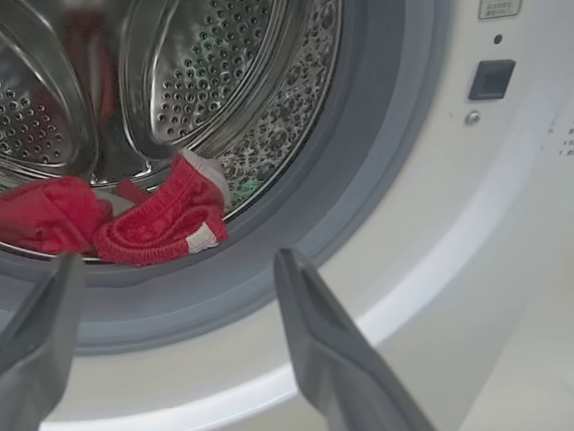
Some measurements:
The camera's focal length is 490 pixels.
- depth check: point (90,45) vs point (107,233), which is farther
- point (90,45)
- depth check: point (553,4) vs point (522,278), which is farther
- point (522,278)
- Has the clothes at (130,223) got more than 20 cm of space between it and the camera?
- yes
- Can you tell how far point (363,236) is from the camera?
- approx. 30.7 cm
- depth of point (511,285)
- approx. 31.7 cm
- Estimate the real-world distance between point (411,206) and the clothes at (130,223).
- approx. 16.9 cm
